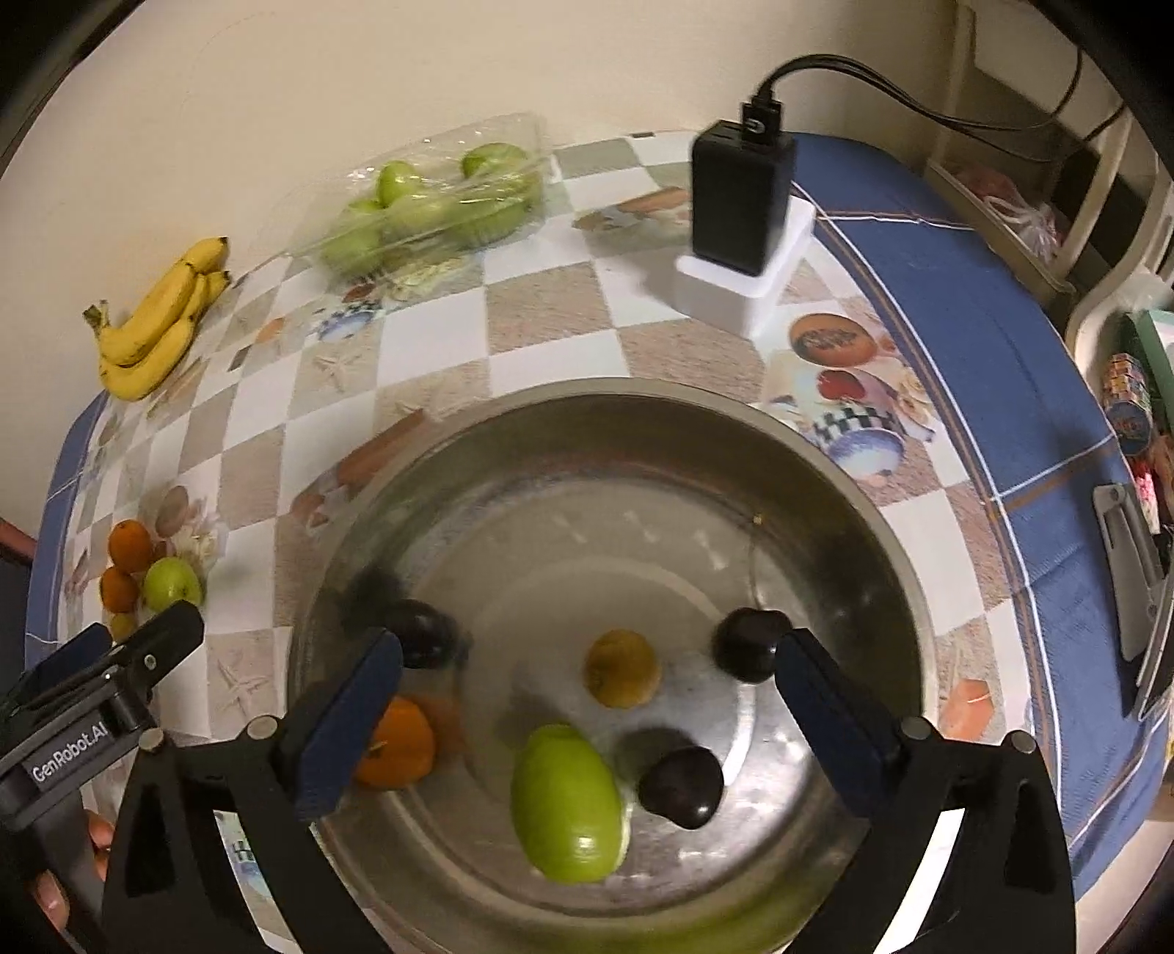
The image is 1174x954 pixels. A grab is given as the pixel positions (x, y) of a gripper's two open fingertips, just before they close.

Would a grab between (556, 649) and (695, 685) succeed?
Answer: Yes

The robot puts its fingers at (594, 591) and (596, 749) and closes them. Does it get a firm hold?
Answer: No

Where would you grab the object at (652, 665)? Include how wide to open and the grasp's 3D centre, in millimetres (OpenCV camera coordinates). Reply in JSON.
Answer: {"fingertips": [[571, 672], [679, 666]], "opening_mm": 39, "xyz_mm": [14, 59, 152]}

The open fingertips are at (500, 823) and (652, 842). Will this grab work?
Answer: Yes

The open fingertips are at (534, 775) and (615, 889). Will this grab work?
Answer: No

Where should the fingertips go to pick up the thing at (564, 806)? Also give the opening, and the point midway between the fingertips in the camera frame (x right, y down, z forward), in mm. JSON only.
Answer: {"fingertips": [[544, 689], [602, 892]], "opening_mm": 84, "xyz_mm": [-4, 103, 134]}

